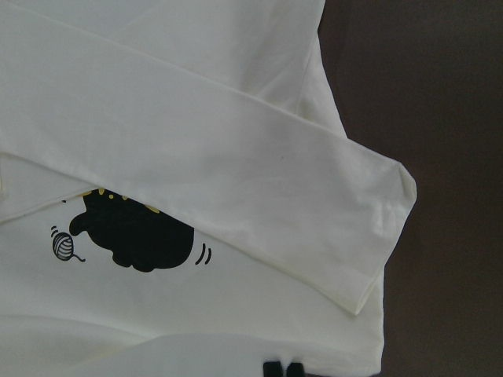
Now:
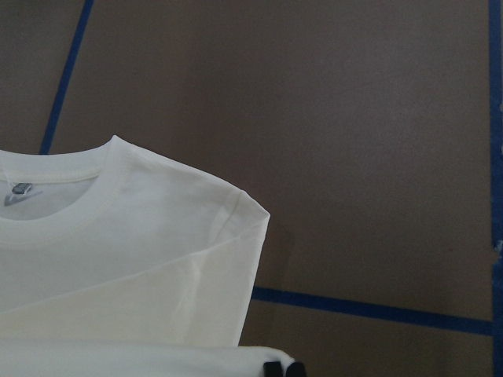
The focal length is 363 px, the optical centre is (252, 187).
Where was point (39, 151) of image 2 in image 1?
out of view
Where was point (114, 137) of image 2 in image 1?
out of view
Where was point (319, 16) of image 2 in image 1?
out of view
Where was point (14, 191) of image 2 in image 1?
out of view
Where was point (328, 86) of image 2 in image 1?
out of view
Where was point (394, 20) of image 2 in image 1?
out of view
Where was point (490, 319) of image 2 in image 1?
out of view
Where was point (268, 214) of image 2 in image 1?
out of view
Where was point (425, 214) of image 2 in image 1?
out of view
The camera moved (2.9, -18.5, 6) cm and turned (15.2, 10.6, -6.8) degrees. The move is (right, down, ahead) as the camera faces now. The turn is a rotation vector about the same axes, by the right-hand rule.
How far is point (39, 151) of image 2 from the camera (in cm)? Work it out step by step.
In image 1: out of view, so can't triangulate
Depth ≈ 34.9 cm
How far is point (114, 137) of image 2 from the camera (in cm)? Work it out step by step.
In image 1: out of view, so can't triangulate
Depth ≈ 34.0 cm
